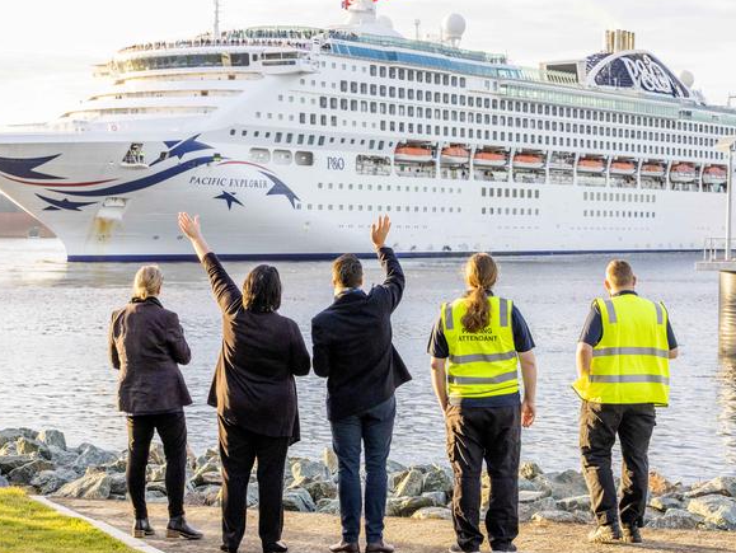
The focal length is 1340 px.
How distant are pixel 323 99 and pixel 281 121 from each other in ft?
12.6

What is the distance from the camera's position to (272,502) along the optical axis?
314 inches

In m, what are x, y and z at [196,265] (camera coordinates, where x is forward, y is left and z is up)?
(63.02, 8.08, 0.54)

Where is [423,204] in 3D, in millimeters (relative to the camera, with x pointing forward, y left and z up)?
(69534, -2899, 3756)

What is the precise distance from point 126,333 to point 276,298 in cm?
123

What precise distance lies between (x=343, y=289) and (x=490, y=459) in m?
1.37

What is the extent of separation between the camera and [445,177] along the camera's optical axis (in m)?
72.2

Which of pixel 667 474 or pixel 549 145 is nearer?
pixel 667 474

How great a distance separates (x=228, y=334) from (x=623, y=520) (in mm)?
2765

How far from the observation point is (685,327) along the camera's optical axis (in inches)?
1323

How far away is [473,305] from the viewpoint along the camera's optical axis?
309 inches

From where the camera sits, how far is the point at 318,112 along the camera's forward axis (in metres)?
64.8

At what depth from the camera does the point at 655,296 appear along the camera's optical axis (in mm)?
44712

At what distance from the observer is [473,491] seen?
8.01m

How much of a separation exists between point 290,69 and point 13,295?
2210 cm

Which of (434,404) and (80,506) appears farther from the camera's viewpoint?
(434,404)

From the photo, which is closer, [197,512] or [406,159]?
[197,512]

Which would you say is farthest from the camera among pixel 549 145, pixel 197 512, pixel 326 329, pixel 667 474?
pixel 549 145

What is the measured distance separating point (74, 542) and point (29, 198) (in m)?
50.9

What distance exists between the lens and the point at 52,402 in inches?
789

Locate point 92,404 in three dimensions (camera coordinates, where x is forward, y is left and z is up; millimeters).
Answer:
(19774, 4076, -1897)

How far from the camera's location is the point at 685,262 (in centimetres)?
7717

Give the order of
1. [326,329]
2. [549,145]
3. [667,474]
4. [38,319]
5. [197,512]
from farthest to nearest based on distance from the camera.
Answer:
[549,145]
[38,319]
[667,474]
[197,512]
[326,329]
